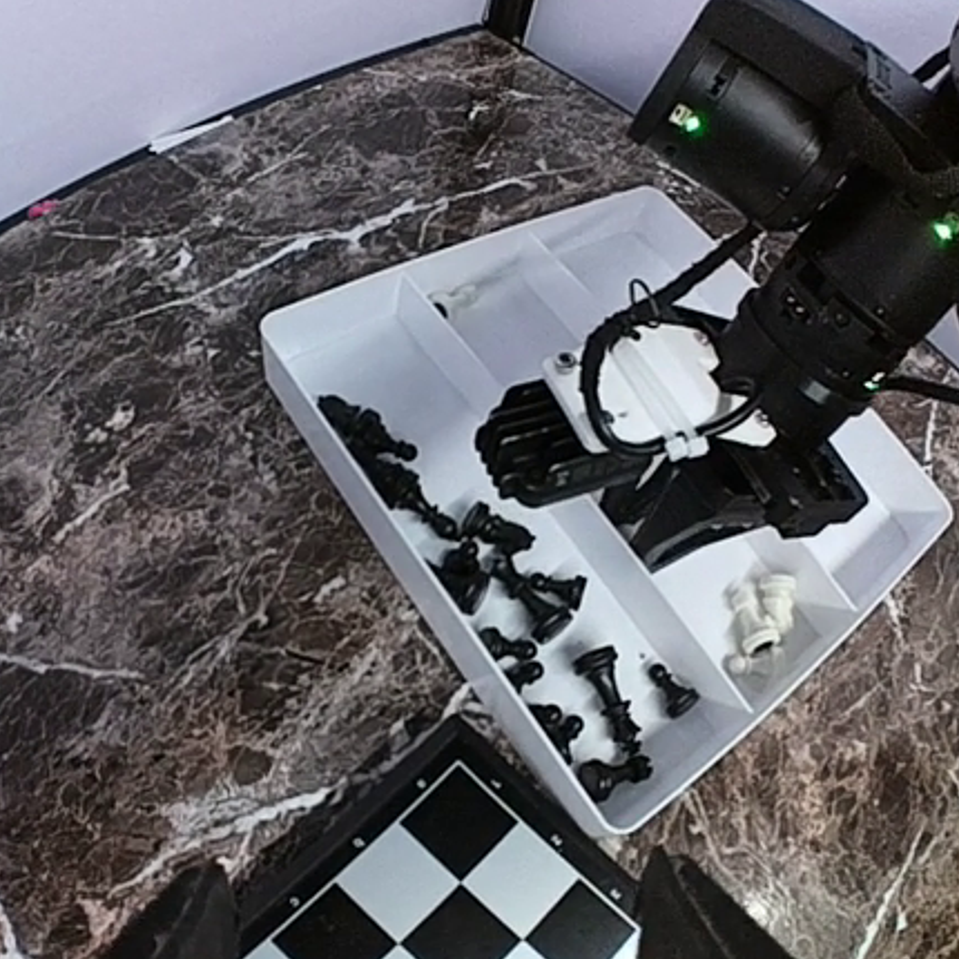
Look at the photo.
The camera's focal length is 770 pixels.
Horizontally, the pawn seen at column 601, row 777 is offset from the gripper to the right.
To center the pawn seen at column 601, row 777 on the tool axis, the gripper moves 6.7 cm right and 12.7 cm down.
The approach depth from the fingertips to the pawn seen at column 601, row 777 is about 15.0 cm.
